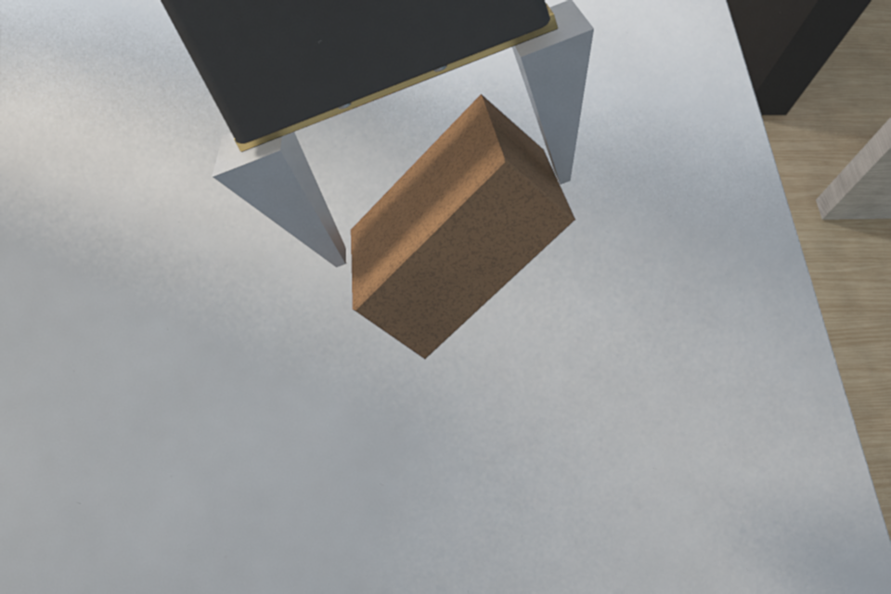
**Question:** What is the distance between the camera and the box at (455, 228)?
**Answer:** Its depth is about 0.321 m.

**Question:** Tell me the distance from the camera to the spot at pixel (369, 221).
**Answer:** 0.373 m, roughly.

**Question:** Based on this photo, what's the distance between the box at (455, 228) and the spot at pixel (369, 221)?
**Answer:** They're about 0.063 m apart.

